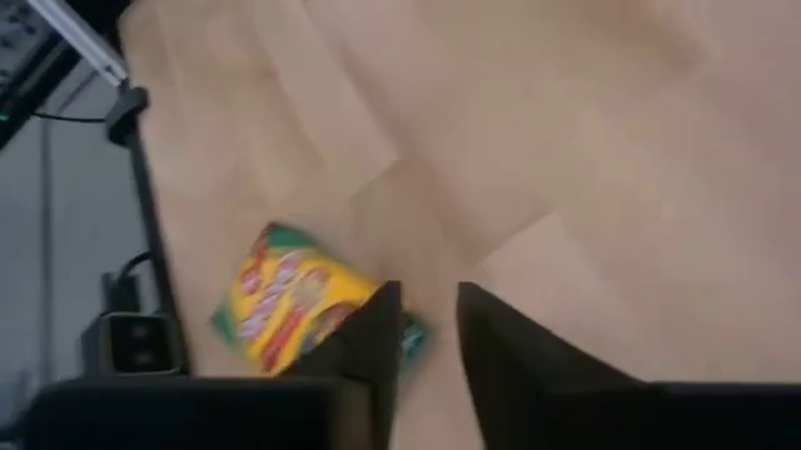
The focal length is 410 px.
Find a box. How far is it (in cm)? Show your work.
Position in the image: (294, 300)
Edges: (249, 360), (325, 251)
Size in pixels = sqrt((325 - 249)^2 + (360 - 251)^2) = 133 px
Actual size ≈ 7.1 cm
Depth = focal length * actual size / size in pixels = 410 * 7.1 / 133 = 21.9 cm
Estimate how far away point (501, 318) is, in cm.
8.1
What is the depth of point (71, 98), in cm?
47.3
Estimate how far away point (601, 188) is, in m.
0.183
